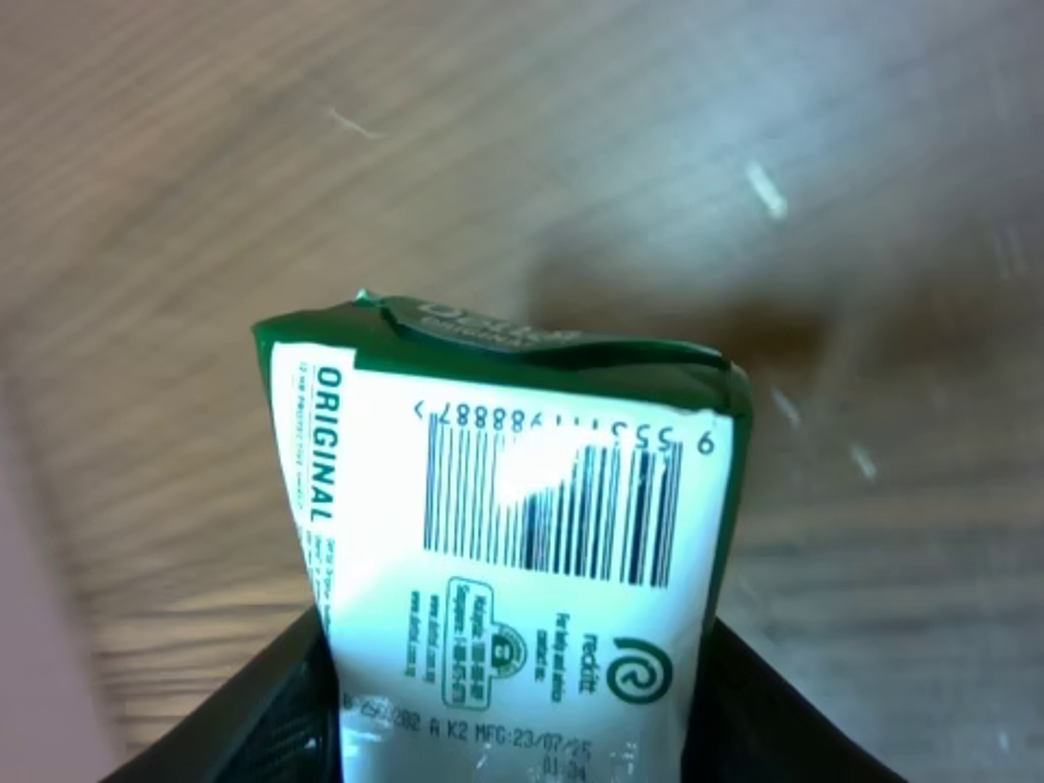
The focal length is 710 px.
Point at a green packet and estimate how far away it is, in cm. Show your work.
Pixel: (512, 455)
Edge pixels: (301, 538), (729, 538)
Size in the image = 729 − 301 = 428 px
True size ≈ 4.3 cm
Depth = focal length × true size ÷ size in the image = 710 × 4.3 ÷ 428 = 7.1 cm
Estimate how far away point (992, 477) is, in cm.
12.6
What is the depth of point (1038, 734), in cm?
13.0
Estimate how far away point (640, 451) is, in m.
0.065
